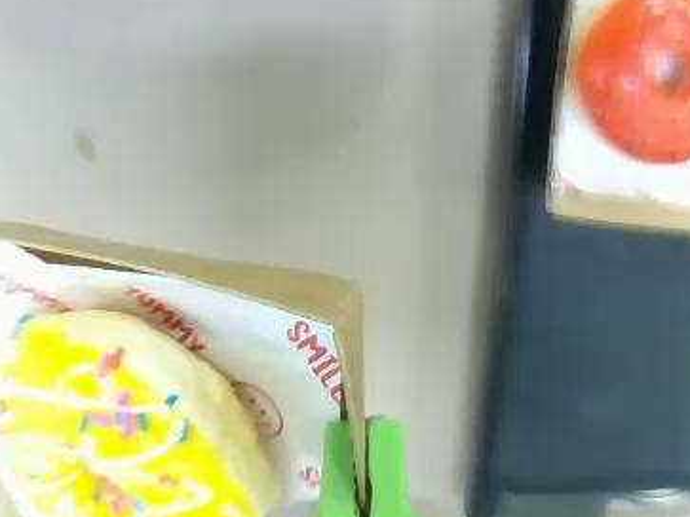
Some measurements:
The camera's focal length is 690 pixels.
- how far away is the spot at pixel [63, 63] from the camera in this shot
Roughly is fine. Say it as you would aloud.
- Thirty-four centimetres.
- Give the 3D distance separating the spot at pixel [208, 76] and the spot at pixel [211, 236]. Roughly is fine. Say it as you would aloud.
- Nine centimetres.
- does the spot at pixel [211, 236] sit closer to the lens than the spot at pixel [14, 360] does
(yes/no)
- No.
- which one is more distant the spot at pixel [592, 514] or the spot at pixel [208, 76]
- The spot at pixel [592, 514].
